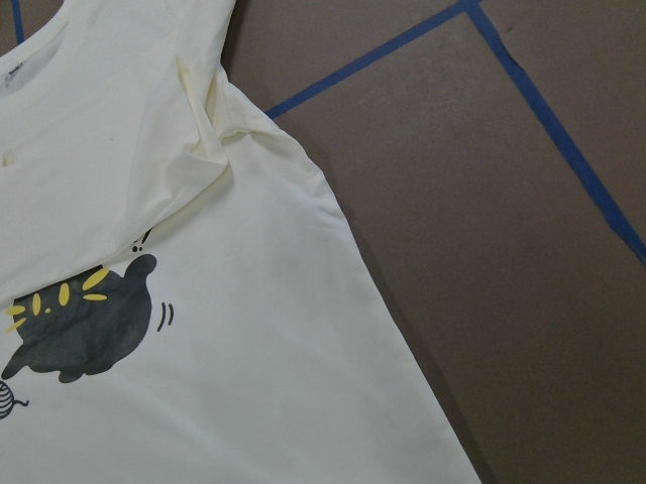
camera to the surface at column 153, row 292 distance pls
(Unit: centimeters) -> 36.0
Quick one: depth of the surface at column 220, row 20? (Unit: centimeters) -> 39.3
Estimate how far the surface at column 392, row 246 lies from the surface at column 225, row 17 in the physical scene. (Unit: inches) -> 9.7
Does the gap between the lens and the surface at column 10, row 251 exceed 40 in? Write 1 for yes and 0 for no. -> 0
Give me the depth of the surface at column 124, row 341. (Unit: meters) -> 0.356
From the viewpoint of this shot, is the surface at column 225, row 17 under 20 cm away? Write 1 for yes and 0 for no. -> 0
